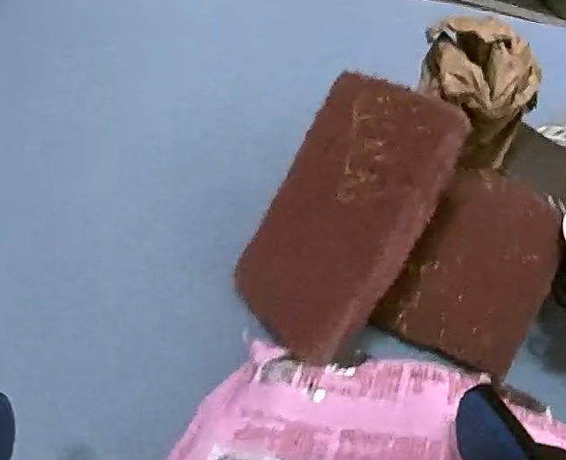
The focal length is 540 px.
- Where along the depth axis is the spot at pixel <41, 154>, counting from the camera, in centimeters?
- 23.2 centimeters
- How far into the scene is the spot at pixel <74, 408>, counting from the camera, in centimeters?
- 15.1 centimeters
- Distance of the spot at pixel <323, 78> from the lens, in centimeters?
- 30.0 centimeters
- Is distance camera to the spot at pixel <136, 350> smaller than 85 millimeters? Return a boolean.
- False
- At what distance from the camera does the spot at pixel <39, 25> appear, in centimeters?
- 32.3 centimeters
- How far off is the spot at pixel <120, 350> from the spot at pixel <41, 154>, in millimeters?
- 114 millimeters
